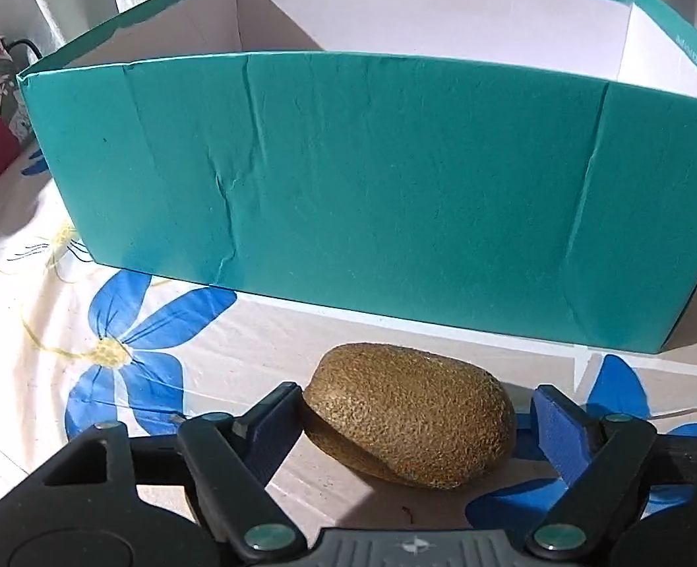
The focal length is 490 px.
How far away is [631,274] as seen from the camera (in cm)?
15.2

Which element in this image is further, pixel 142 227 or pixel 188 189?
pixel 142 227

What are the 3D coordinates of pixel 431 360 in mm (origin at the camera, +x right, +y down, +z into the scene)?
(25, 23, 148)

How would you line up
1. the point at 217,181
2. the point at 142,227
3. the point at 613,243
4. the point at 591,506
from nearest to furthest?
the point at 591,506 < the point at 613,243 < the point at 217,181 < the point at 142,227

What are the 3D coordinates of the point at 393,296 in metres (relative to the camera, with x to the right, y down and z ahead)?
(0.018, 0.005, 0.193)

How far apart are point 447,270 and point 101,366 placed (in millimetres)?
152

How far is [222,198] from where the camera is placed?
0.179 metres

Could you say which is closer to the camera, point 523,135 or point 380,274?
point 523,135

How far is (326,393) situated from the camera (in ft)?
0.475

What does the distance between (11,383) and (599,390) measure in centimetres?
25.6

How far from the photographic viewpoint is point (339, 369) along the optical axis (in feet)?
0.486

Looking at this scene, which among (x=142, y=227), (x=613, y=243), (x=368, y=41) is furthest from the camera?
(x=368, y=41)

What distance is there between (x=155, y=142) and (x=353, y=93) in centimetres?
8.0

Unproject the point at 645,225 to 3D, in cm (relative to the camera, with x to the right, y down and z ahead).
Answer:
(9.4, -1.9, 13.6)

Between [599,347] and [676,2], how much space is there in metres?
0.412

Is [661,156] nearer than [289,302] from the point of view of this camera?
Yes

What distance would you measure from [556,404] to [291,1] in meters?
0.318

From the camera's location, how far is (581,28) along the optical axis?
261mm

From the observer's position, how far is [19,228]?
27.8 centimetres

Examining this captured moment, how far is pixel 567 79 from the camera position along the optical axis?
0.371 ft

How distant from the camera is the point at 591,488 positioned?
0.063 metres

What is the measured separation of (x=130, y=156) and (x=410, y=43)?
0.217m

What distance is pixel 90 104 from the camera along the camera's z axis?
16.3cm
